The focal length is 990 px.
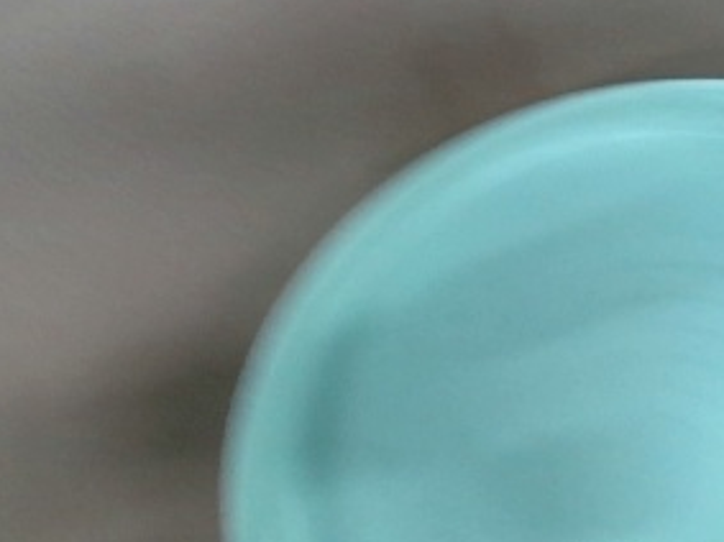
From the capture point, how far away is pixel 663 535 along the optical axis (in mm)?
235

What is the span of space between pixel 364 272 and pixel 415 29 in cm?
5.2

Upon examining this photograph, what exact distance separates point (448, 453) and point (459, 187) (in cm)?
6.4

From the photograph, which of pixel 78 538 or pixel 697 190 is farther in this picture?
pixel 78 538

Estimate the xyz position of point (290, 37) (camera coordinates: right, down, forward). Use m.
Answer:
(-0.015, -0.049, 0.204)

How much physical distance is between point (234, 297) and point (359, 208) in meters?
0.035

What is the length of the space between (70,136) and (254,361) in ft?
0.212

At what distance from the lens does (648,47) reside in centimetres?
20.4

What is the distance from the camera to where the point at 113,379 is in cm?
22.8

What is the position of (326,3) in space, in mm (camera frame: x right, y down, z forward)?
(-7, -55, 202)

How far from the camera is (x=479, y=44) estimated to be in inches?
8.04

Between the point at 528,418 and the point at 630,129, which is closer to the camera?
the point at 630,129

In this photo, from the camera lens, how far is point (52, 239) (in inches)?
8.60

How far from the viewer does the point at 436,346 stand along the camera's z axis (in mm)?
223

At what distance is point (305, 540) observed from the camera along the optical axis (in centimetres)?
23.9

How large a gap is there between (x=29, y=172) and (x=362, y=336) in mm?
81

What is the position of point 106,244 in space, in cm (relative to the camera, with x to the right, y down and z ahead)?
(-5.7, -0.6, 21.8)

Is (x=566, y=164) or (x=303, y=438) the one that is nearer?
(x=566, y=164)

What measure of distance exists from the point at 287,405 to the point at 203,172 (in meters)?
0.056

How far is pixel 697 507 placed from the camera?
232 mm

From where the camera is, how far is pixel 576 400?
226 mm
